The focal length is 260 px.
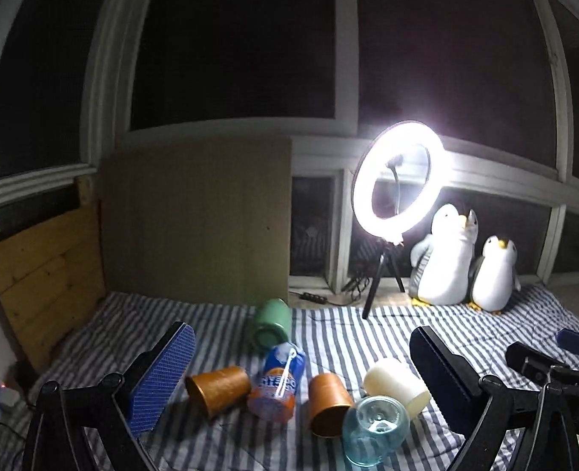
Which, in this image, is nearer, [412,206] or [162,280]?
[412,206]

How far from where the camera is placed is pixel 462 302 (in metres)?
0.612

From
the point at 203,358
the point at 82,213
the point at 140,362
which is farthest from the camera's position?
the point at 82,213

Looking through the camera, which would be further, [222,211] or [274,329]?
[222,211]

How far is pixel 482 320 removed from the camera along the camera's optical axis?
1.702 ft

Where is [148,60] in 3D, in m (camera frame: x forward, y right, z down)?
(0.577, -0.432, -0.531)

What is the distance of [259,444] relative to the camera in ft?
0.908

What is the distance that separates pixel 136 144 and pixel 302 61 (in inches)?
20.01

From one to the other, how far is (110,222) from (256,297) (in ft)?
1.574

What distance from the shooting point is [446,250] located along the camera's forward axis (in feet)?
1.977

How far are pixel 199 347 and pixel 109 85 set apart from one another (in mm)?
783

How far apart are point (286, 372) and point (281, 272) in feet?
0.942

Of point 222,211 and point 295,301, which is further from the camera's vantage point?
point 295,301

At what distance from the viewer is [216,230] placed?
61.6cm

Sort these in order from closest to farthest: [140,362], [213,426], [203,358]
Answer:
[140,362]
[213,426]
[203,358]

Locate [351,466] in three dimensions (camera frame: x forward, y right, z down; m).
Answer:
(0.236, 0.076, 0.302)

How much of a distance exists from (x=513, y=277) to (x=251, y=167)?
29.86 inches

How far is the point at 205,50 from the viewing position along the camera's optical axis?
1.869ft

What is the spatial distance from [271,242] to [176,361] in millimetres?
526

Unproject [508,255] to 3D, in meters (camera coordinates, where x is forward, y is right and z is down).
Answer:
(0.517, 0.581, 0.045)

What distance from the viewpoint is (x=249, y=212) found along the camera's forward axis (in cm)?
60.9

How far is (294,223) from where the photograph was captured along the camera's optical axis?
2.429 ft

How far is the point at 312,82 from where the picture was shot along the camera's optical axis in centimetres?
58.1
